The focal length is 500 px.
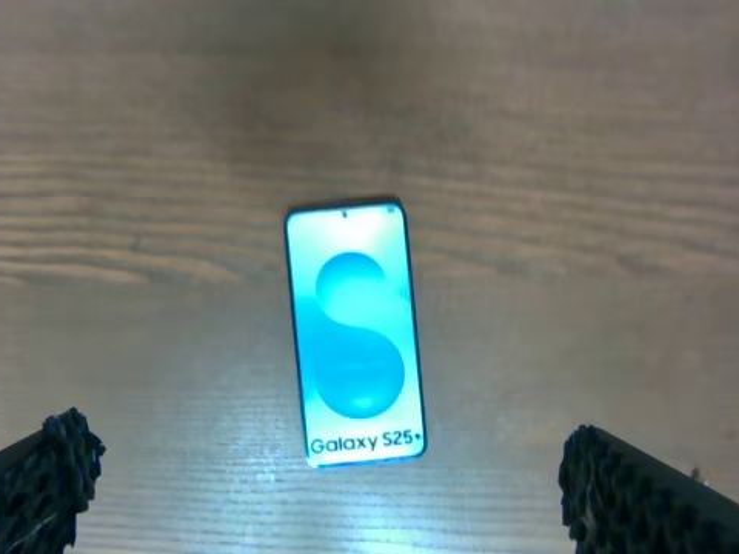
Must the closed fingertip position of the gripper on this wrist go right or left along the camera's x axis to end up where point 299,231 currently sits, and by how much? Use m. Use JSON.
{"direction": "left", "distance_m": 0.034}

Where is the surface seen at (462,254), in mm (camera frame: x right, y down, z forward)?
(58, -14, 323)

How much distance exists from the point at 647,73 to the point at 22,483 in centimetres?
39.1

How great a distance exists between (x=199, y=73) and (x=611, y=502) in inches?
12.23

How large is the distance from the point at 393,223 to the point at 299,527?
19.8 centimetres

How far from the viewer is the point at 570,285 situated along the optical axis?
0.331m

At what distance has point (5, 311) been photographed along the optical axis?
0.289 meters

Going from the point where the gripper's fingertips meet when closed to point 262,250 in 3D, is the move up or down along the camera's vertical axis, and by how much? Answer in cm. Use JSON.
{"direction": "up", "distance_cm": 5.1}

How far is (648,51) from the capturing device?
33.9 cm

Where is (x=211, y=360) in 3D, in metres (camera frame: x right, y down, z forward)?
(-0.098, 0.052, 0.304)

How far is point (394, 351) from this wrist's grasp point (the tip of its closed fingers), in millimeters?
214

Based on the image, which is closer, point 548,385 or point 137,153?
point 137,153

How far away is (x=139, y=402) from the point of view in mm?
298

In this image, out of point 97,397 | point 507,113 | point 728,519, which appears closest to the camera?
point 728,519

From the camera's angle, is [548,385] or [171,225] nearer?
[171,225]

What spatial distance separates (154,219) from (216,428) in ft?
0.445

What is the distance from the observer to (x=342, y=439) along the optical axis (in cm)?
30.4

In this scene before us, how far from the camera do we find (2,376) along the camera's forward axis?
289mm

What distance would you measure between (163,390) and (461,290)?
19.6 centimetres

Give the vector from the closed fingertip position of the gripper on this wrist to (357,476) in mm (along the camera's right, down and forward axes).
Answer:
(1, 91, 219)

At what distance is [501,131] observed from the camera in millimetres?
326

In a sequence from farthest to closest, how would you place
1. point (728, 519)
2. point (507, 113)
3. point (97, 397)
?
point (507, 113), point (97, 397), point (728, 519)

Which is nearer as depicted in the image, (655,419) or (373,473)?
(373,473)

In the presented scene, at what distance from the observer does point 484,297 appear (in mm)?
324

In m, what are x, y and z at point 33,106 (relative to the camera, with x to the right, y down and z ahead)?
(-0.209, -0.106, 0.292)

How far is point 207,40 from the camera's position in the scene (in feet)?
1.002

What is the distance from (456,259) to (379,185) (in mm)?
67
